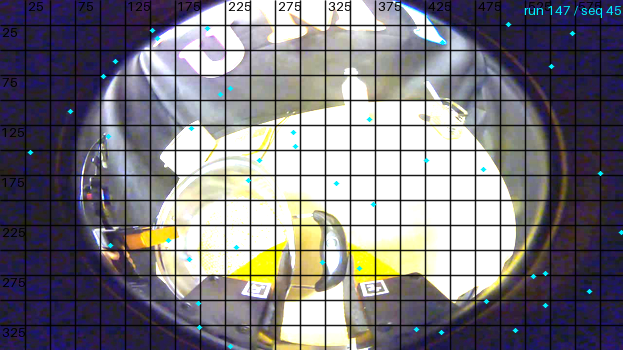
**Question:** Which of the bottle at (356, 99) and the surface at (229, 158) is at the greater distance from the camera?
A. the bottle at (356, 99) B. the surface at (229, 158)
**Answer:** A

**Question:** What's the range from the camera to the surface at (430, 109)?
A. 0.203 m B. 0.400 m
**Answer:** B

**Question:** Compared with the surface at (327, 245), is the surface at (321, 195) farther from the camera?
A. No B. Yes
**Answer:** B

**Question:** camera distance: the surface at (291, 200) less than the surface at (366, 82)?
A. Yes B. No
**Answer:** A

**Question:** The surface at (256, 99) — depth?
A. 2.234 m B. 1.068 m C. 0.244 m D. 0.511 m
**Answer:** D

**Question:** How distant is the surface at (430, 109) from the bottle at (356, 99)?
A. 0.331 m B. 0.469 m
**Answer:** A

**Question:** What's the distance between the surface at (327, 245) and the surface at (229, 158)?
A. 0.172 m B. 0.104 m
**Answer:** A

